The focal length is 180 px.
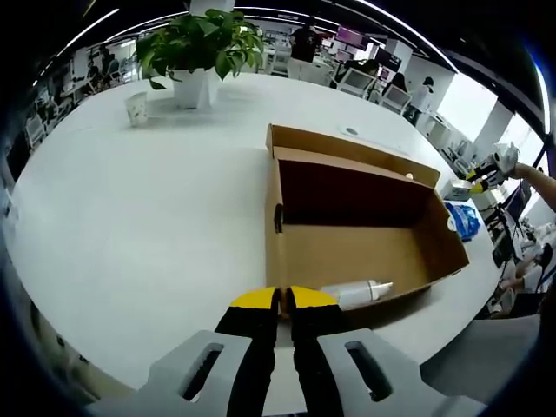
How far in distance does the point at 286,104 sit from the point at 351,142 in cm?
30.4

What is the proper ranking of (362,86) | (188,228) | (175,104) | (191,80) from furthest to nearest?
(362,86)
(175,104)
(191,80)
(188,228)

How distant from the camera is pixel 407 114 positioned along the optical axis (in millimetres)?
2601

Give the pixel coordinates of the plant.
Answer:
[201, 39]

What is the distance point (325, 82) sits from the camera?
8.281ft

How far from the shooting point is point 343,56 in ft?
7.56

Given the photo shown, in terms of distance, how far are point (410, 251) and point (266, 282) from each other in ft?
0.83

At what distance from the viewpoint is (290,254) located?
22.4cm

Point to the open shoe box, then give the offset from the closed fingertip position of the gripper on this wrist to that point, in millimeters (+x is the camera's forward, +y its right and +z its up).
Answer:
[357, 226], offset (149, 118, 20)

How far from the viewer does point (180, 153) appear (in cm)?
30.2

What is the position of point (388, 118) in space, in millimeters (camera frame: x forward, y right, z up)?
(778, 552, 468)

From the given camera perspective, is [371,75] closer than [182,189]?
No

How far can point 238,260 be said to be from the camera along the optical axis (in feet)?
0.68

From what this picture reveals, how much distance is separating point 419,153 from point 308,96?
51.4 centimetres

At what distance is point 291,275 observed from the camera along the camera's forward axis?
0.21 meters

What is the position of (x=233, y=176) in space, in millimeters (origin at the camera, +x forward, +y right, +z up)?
(290, -84, 49)

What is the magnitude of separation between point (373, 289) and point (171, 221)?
10.70 inches

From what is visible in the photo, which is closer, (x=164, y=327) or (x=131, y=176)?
(x=164, y=327)

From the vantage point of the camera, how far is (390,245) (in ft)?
0.86
